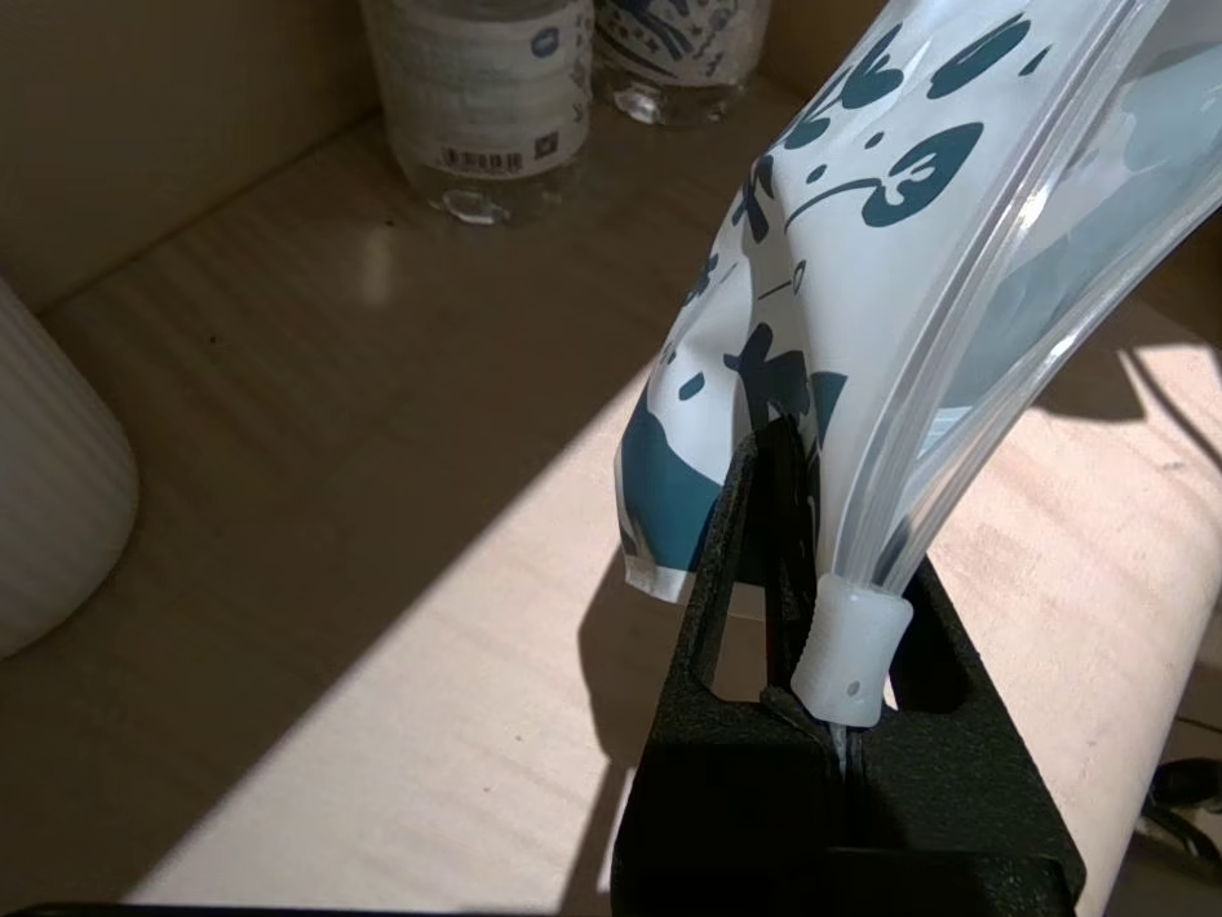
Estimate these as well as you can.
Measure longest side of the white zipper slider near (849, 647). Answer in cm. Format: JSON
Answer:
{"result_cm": 1.4}
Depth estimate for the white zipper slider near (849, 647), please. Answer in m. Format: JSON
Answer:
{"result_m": 0.086}
